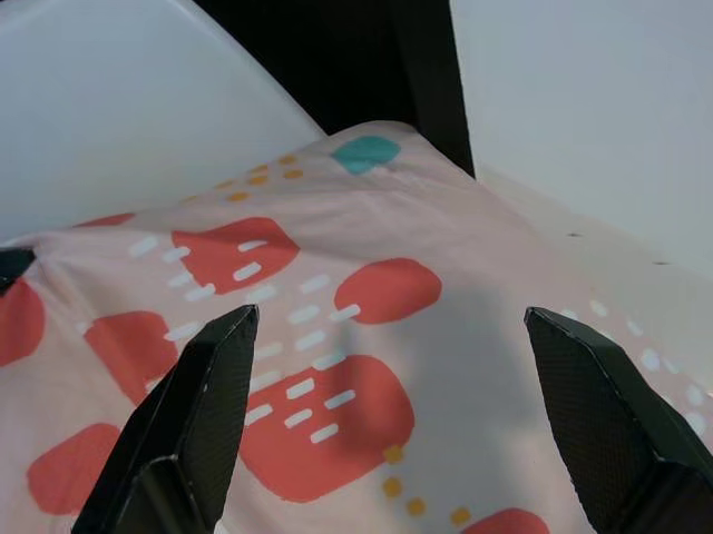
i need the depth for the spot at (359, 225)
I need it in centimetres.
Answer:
About 26.5 centimetres.
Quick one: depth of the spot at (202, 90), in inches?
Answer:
About 16.2 inches.
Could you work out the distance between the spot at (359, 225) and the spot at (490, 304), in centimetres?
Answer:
About 8.7 centimetres.
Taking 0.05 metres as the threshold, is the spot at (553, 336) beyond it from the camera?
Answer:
Yep.
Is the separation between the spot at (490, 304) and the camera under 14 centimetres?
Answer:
Nope.
